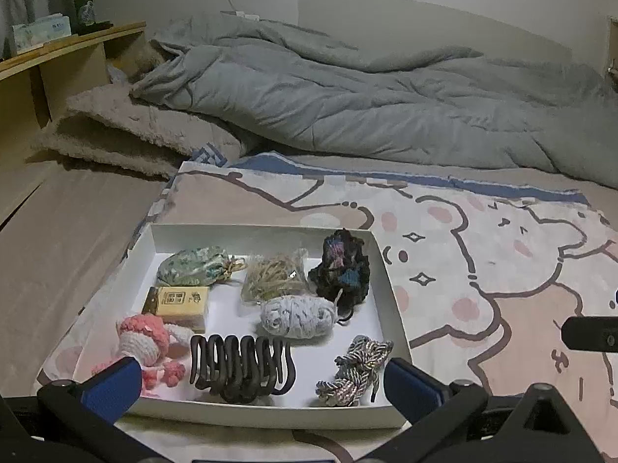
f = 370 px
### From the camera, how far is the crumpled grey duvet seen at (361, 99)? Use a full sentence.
From where the picture was taken, the crumpled grey duvet is about 793 millimeters away.

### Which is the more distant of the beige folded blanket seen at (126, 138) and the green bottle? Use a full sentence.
Of the beige folded blanket and the green bottle, the one sitting further away is the green bottle.

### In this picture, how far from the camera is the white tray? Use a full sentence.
From where the picture was taken, the white tray is about 408 millimeters away.

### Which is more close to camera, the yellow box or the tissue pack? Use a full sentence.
Between the yellow box and the tissue pack, the one that comes first in depth is the yellow box.

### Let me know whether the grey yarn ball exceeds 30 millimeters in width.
Yes.

